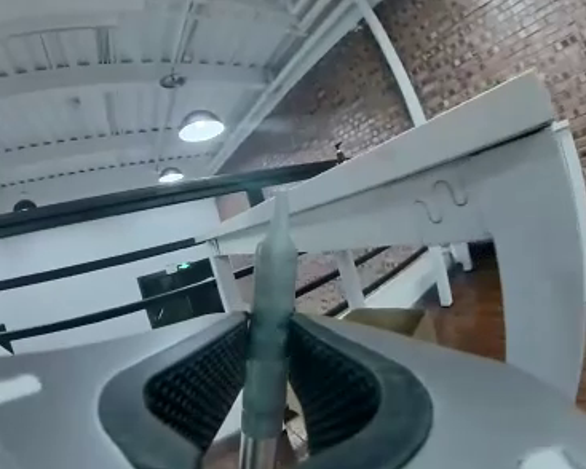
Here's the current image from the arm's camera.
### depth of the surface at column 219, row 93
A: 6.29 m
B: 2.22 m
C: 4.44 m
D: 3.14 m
D: 3.14 m

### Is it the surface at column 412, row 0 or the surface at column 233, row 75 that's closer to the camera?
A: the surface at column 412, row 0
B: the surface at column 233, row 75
A: the surface at column 412, row 0

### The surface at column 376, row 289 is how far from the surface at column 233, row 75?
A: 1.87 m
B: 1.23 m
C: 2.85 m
C: 2.85 m

